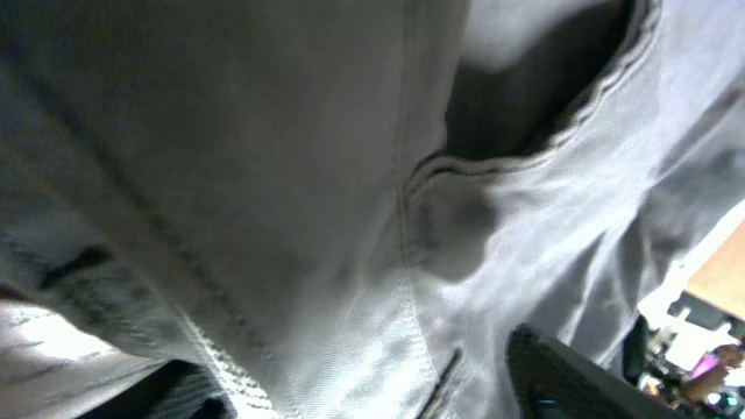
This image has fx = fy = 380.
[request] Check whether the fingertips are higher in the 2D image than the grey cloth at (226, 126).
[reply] No
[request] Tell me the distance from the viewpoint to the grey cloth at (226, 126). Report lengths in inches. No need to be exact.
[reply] 3
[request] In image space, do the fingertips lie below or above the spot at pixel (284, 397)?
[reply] Above
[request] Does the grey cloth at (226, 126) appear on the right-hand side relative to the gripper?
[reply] No
